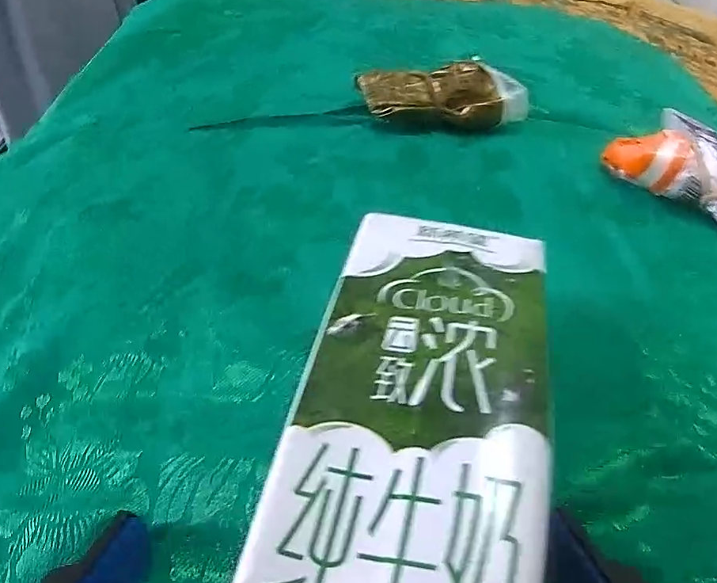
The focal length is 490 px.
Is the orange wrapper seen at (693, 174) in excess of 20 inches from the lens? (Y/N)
N

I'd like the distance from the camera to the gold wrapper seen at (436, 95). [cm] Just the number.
25.0

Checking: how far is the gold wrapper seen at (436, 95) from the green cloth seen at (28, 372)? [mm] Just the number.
232

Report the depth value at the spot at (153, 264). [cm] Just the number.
17.2

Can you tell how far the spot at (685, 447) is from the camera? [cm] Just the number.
11.8

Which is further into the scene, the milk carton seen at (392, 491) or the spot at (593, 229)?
spot at (593, 229)

